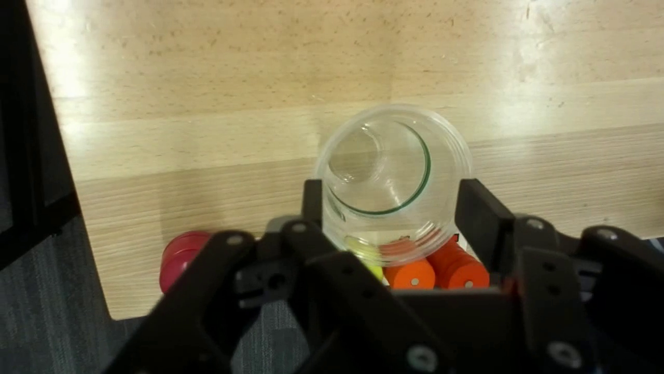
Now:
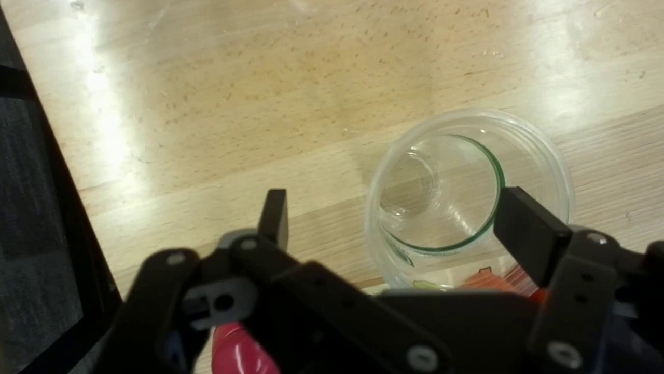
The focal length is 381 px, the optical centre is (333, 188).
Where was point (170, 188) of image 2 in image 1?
[143, 115]
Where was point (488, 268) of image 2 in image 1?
[408, 236]
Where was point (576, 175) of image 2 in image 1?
[493, 175]
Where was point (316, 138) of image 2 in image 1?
[285, 98]
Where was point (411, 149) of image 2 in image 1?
[364, 125]
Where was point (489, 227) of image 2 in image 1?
[412, 202]
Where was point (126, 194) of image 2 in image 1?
[99, 111]
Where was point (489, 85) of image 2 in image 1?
[441, 85]
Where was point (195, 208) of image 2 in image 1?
[164, 137]
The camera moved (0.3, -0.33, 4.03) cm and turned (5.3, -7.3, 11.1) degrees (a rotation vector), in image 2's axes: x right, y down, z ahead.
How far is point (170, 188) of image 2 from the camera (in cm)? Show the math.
Same point in image 1: (143, 115)
Lens distortion: small
Corrected for the turn = (143, 115) rotated by (-5.3, 7.3, -11.1) degrees = (195, 185)
Disparity in x = 195 - 170 = 25 px
Pixels from centre = 195 - 333 = -138 px
Depth = (focal length * move right - pixels from centre * move ahead) / disparity = (381 * 0.3 - (-138) * 4.03) / 25 = (114.3 - (-556.14)) / 25 = 670.44 / 25 = 26.8 cm
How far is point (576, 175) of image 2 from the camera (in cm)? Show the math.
Same point in image 1: (493, 175)
Lens distortion: small
Corrected for the turn = (493, 175) rotated by (-5.3, 7.3, -11.1) degrees = (550, 173)
Disparity in x = 550 - 576 = -26 px
Pixels from centre = 550 - 333 = 217 px
Depth = (focal length * move right - pixels from centre * move ahead) / disparity = (381 * 0.3 - 217 * 4.03) / (-26) = (114.3 - 874.51) / (-26) = -760.21 / (-26) = 29.2 cm
